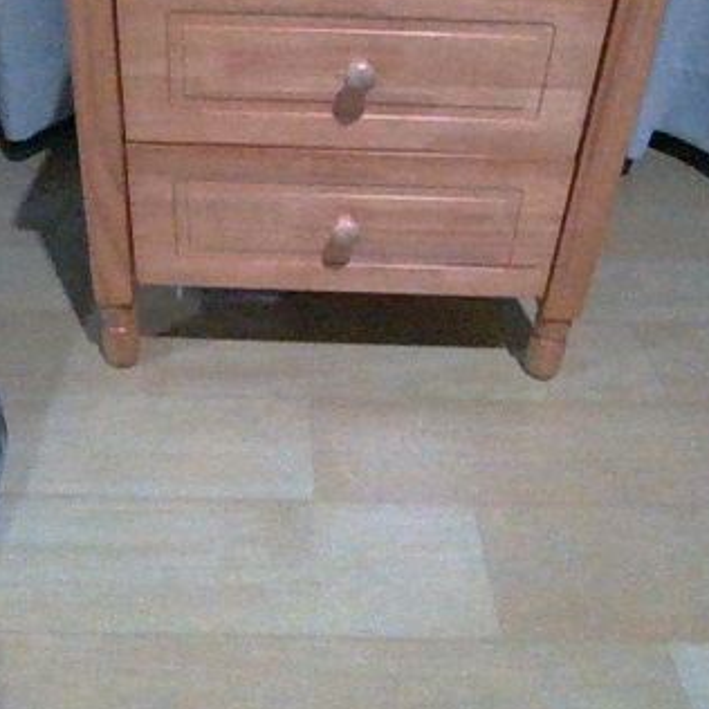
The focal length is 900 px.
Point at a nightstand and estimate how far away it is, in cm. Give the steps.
Position in the image: (364, 5)
Edge pixels: (72, 66), (642, 84)
Size in pixels = sqrt((642 - 72)^2 + (84 - 66)^2) = 570 px
Actual size ≈ 43.2 cm
Distance = focal length * actual size / size in pixels = 900 * 43.2 / 570 = 68.2 cm
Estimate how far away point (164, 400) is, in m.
0.839
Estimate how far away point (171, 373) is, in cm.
87.1
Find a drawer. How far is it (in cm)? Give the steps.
Position in the image: (241, 57)
Edge pixels: (121, 51), (594, 71)
Size in pixels = sqrt((594 - 121)^2 + (71 - 51)^2) = 473 px
Actual size ≈ 36.0 cm
Distance = focal length * actual size / size in pixels = 900 * 36.0 / 473 = 68.5 cm
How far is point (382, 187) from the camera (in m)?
0.736
